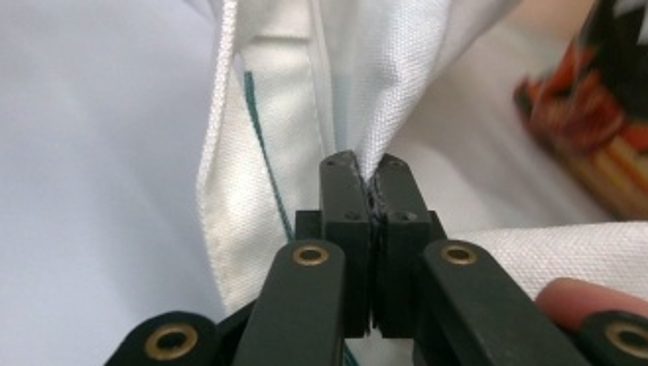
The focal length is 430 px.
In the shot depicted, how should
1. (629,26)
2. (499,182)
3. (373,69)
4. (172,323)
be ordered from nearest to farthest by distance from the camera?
(172,323)
(373,69)
(629,26)
(499,182)

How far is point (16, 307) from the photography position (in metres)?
0.145

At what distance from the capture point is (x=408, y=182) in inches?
3.91

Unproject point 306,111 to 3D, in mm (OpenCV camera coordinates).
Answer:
(-7, -27, 163)

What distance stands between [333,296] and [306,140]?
0.102 metres

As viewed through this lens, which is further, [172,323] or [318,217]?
[318,217]

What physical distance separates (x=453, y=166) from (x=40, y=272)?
0.180 meters

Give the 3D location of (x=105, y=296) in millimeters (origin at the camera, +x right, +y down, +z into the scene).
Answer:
(-76, 39, 151)

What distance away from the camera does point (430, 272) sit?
0.070m

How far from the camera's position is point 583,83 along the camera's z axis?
187 mm

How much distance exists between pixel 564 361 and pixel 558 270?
49mm

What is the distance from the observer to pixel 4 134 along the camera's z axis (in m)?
0.188

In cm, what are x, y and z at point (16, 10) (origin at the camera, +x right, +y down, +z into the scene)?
(-17.3, -9.7, 24.2)

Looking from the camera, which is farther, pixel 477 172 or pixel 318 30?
pixel 477 172

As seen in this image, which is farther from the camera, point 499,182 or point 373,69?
point 499,182

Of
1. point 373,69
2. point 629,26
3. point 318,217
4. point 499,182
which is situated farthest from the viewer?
point 499,182

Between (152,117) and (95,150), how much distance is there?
0.099ft

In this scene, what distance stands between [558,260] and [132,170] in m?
0.164

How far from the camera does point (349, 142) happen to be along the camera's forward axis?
0.447ft

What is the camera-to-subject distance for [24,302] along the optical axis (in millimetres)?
146

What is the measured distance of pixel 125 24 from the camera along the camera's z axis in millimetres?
247

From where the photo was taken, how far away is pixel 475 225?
0.191 meters

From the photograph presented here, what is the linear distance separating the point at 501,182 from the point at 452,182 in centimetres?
2.6
